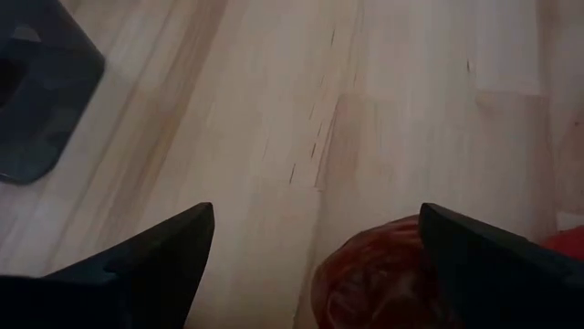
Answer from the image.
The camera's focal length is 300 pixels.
**Question:** Taking depth into account, what's the distance between the spot at column 539, row 134 and the spot at column 104, row 184?
[A] 186 millimetres [B] 300 millimetres [C] 486 millimetres [D] 787 millimetres
**Answer:** [B]

**Question:** Tell me the distance from the camera to the spot at column 246, row 22.
[A] 1183 millimetres [B] 419 millimetres [C] 249 millimetres [D] 704 millimetres
**Answer:** [C]

**Question:** Can you tell if the spot at column 223, row 87 is more than 390 millimetres away from the camera?
[A] No [B] Yes
**Answer:** [A]

**Question:** What is the depth value of the spot at column 539, row 134?
[A] 192 millimetres [B] 95 millimetres [C] 390 millimetres [D] 791 millimetres
**Answer:** [A]

**Question:** The spot at column 104, row 184 — depth?
[A] 210 millimetres [B] 1001 millimetres [C] 459 millimetres
**Answer:** [A]

